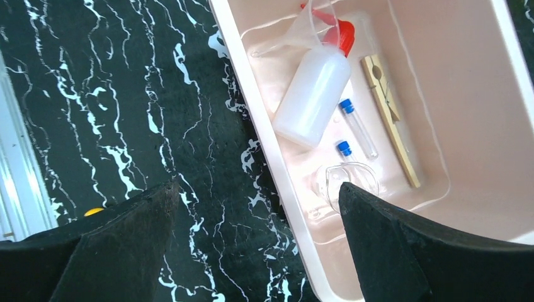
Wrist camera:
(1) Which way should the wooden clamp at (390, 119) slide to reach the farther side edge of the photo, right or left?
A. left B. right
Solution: A
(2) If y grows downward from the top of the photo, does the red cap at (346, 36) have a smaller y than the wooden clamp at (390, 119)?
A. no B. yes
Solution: B
